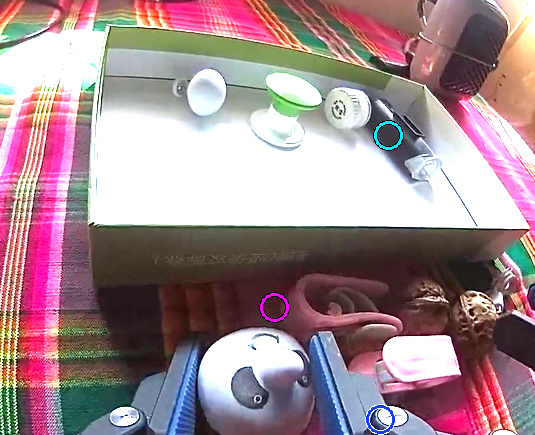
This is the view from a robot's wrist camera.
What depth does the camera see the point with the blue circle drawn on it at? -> 73 millimeters
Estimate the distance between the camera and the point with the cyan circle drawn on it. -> 248 millimeters
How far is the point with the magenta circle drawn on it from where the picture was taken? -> 148 millimeters
